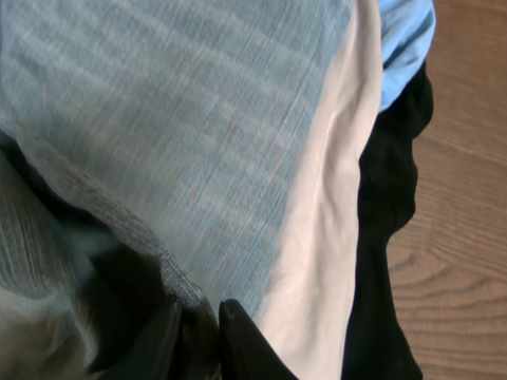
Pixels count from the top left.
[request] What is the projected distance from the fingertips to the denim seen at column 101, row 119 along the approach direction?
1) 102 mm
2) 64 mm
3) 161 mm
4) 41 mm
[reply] 1)
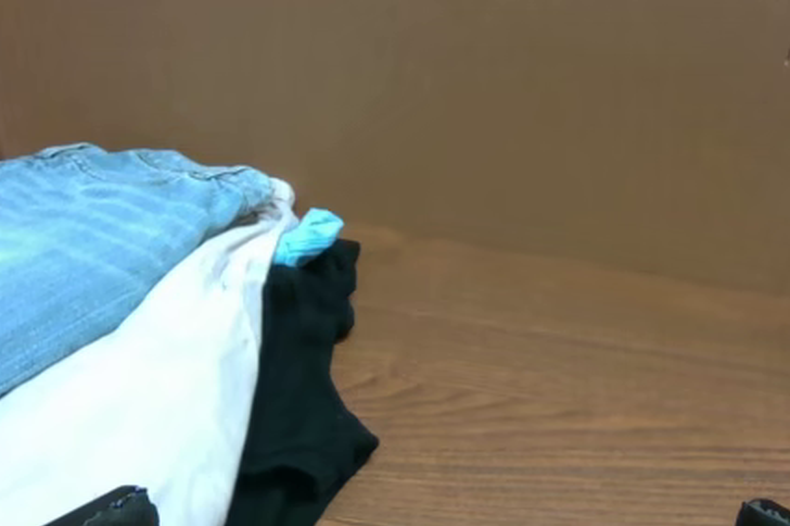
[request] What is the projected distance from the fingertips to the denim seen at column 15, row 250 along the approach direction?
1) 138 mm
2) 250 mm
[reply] 2)
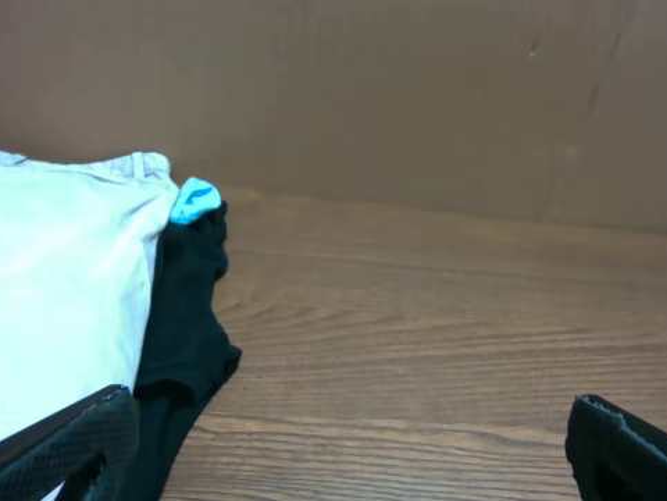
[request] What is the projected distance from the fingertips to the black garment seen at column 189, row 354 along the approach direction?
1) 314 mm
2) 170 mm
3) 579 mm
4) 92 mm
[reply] 2)
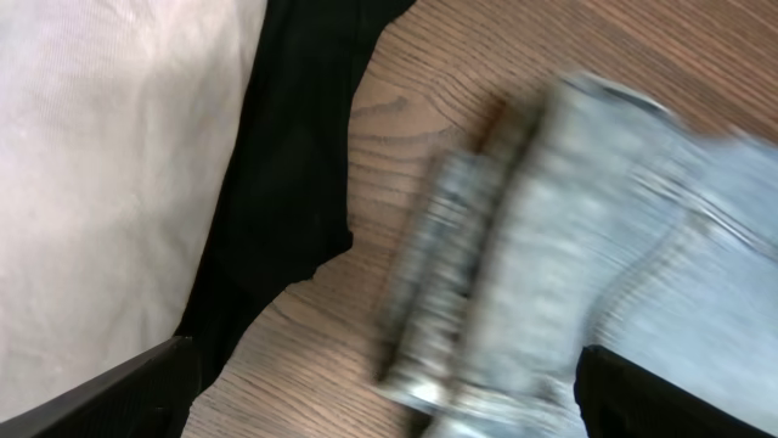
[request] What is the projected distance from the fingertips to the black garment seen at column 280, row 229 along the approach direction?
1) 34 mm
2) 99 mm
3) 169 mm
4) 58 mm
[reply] 2)
